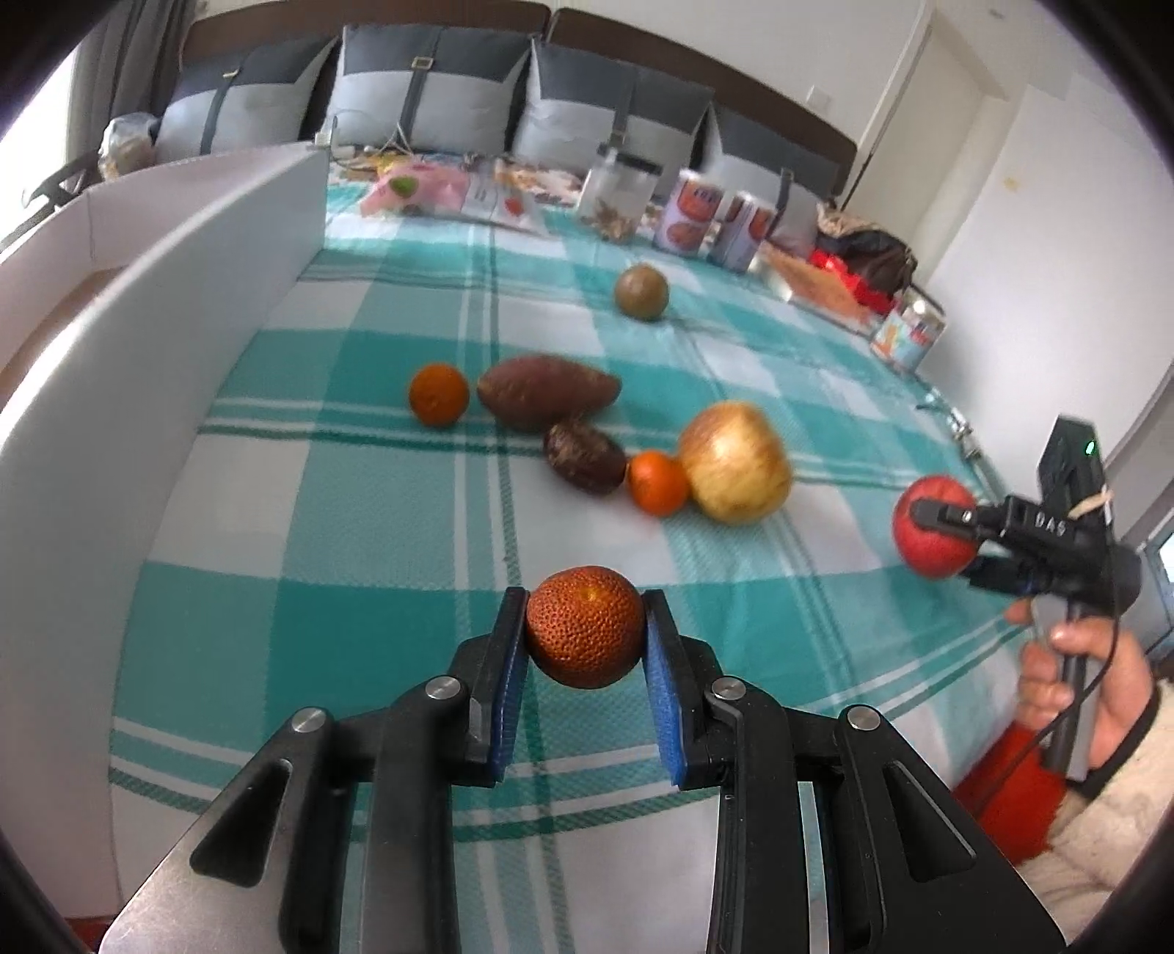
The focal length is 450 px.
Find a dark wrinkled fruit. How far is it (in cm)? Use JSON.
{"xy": [580, 452], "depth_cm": 21.5}
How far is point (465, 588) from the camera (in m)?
0.179
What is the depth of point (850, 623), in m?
0.225
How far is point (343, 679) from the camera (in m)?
0.138
